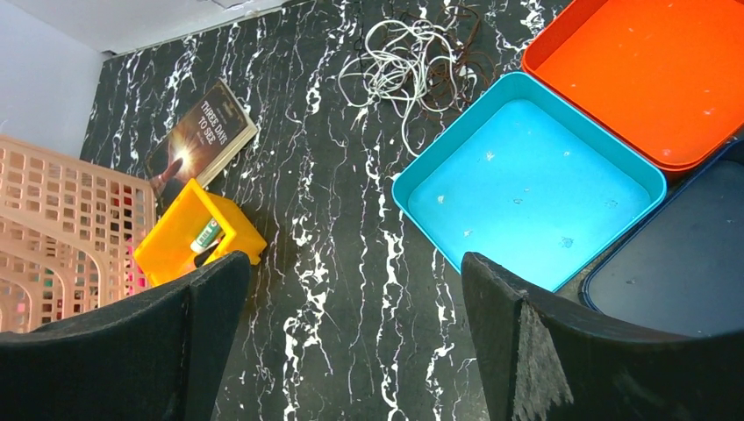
**Question:** Does the orange tray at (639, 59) lie left or right of the jaws?
**Answer:** right

**Question:** How far forward of the tool tip is the orange tray, along the tool axis (m)?
**Answer:** about 0.283 m

